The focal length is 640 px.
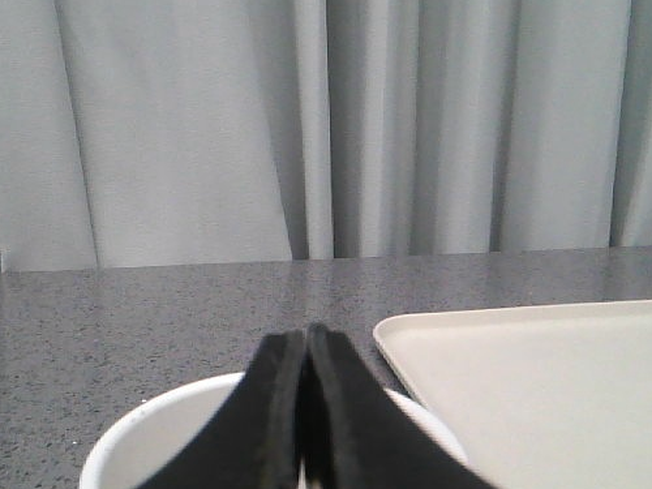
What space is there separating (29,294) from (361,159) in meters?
0.340

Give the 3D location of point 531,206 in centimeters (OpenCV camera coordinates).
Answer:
(22.7, -4.2, 71.7)

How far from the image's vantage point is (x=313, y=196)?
651mm

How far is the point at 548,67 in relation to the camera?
67.8 cm

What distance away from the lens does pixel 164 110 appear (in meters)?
0.599

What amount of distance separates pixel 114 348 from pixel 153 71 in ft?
0.917

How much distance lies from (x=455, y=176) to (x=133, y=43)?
0.347 m

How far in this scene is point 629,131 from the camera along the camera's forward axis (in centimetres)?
71.0

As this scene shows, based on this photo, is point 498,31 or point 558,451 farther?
point 498,31

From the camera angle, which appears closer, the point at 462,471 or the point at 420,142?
the point at 462,471

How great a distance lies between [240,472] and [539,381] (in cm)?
35.4

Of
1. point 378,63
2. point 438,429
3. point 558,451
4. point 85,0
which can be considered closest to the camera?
point 438,429

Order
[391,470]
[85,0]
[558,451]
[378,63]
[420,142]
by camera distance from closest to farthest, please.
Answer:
[391,470] < [558,451] < [85,0] < [378,63] < [420,142]

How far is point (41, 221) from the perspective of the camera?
0.591m

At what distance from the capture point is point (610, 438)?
0.332m

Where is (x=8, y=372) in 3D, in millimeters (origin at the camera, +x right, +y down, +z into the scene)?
(-200, 80, 401)

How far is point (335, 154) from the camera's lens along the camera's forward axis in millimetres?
666

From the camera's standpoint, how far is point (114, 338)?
0.453 m

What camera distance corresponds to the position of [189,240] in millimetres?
632

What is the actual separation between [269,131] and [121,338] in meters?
0.262

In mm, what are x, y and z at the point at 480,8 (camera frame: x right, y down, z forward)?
(151, -231, 627)

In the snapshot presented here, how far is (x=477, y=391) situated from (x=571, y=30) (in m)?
0.448

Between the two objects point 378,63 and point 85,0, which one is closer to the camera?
point 85,0
